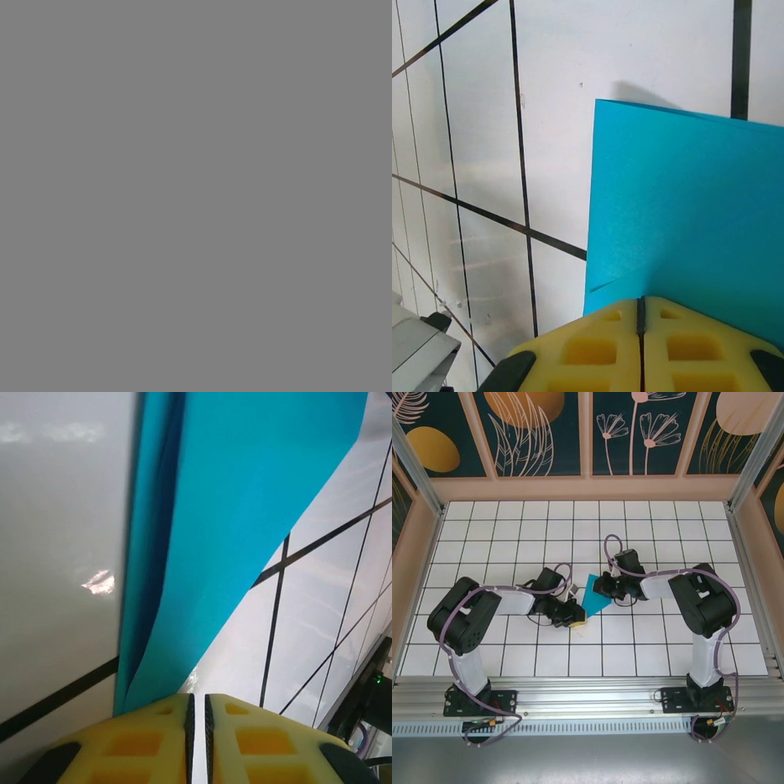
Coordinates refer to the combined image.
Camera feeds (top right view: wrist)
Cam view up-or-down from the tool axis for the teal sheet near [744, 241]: up
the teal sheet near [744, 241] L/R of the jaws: right
